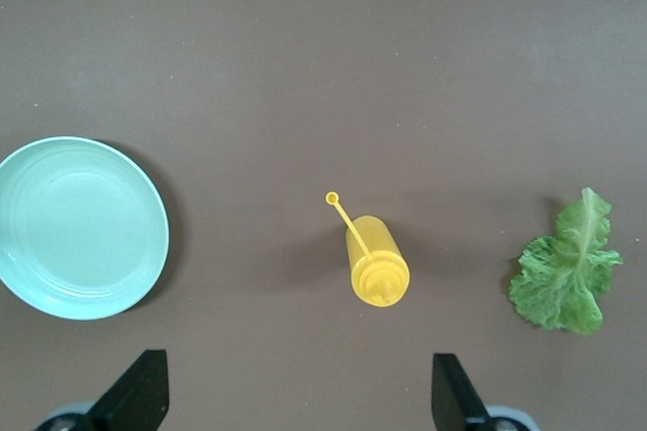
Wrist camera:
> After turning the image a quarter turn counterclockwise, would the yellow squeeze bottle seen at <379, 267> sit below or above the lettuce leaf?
below
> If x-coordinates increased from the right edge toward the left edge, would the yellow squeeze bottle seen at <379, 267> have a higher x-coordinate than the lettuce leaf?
yes
